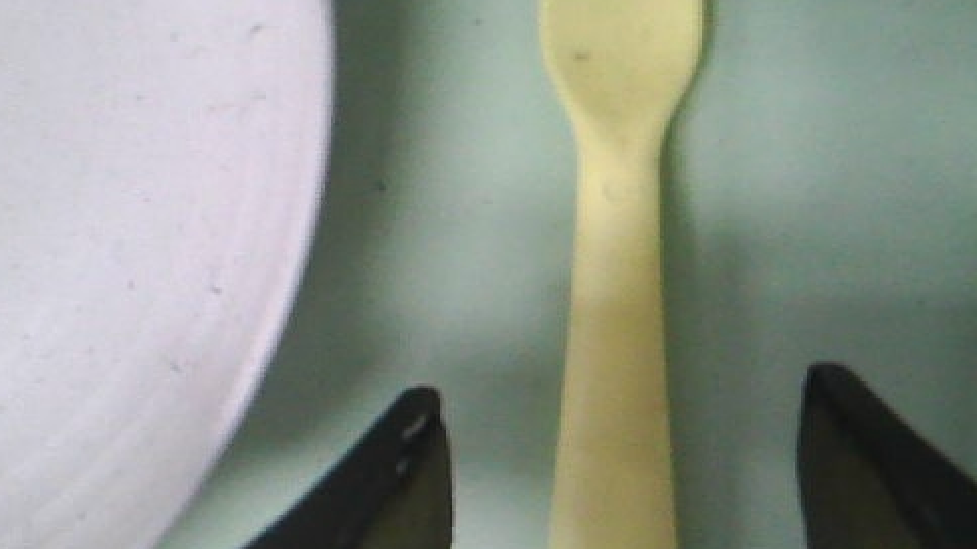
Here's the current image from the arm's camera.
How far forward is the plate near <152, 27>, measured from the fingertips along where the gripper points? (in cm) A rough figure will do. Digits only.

6

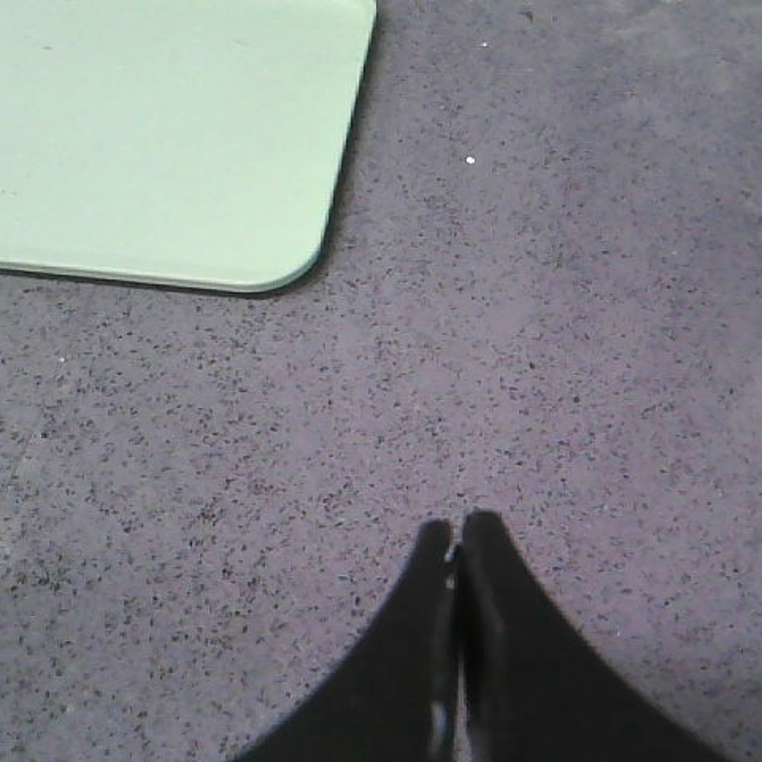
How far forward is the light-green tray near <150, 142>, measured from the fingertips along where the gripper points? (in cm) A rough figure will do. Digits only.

35

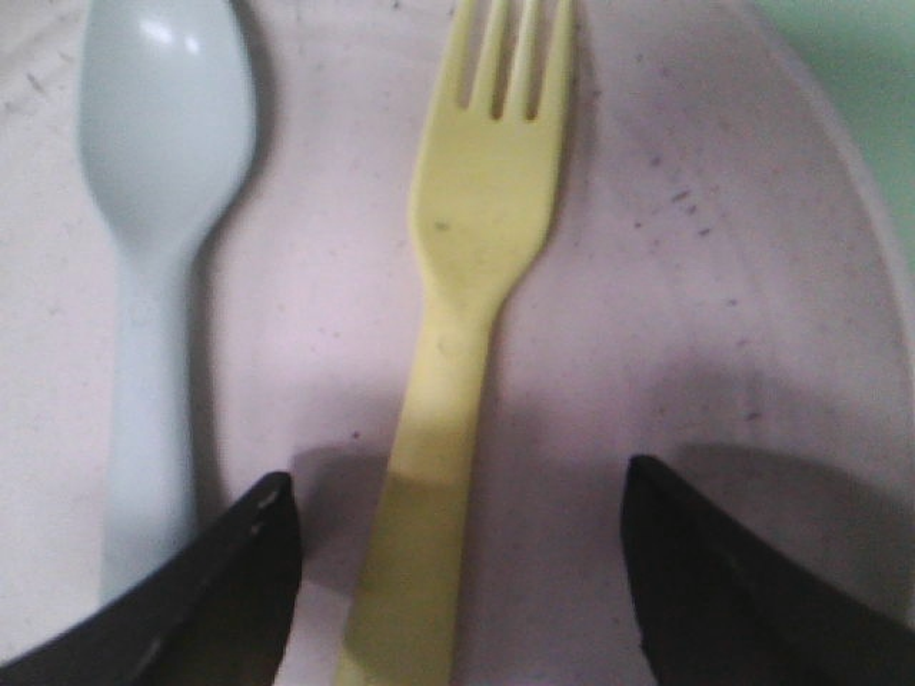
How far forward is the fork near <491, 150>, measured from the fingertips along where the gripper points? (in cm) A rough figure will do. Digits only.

3

